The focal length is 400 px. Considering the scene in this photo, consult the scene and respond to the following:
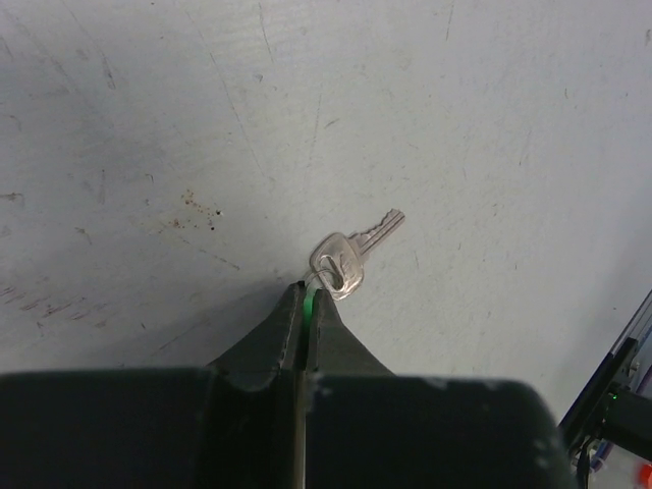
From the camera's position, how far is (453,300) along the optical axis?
8.86 inches

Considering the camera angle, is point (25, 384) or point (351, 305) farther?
point (351, 305)

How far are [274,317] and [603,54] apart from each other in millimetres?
314

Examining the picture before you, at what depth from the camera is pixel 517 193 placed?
9.61 inches

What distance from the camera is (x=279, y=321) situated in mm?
107

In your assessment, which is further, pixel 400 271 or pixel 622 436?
pixel 622 436

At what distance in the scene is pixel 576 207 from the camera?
0.306 metres

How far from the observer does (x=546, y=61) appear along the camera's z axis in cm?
23.5

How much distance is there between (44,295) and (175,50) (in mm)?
75

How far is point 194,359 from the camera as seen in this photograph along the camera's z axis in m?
0.134

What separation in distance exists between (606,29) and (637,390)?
465 mm

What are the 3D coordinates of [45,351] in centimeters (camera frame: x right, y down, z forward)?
(-7.5, 2.8, 10.6)

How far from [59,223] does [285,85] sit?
0.080 metres

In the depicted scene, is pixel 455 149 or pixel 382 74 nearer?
pixel 382 74

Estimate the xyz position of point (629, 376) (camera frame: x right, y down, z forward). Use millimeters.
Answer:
(372, 155, 482)

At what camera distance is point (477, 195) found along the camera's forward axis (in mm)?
218

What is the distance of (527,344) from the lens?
302 mm

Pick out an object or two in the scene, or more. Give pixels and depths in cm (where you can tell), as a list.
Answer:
- silver-grey key (352, 259): 16.9 cm
- green keyring tag (309, 302)
